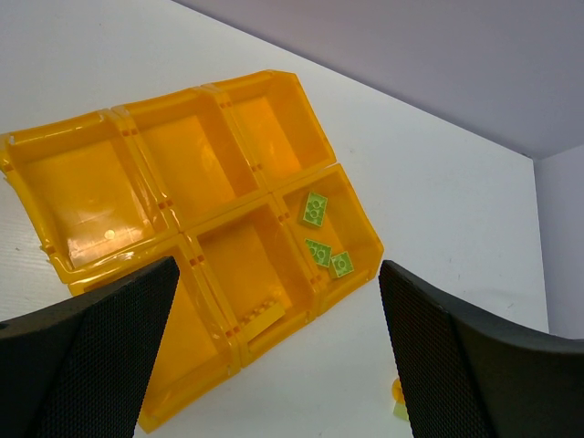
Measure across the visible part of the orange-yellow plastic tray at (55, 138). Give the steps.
Real size ≈ 35.3 cm
Opposite edges: (68, 287), (331, 149)
Apparent size = √((331 − 68)² + (287 − 149)²) = 297 px
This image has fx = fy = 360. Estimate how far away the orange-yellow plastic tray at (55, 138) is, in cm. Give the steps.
Distance from the camera = focal length × real size / apparent size = 360 × 35.3 / 297 = 42.8 cm
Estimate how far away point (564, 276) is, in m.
0.777
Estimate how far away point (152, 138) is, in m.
0.475
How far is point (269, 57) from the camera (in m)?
0.583
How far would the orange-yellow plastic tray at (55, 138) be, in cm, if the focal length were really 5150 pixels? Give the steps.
Distance from the camera = focal length × real size / apparent size = 5150 × 35.3 / 297 = 612.1 cm
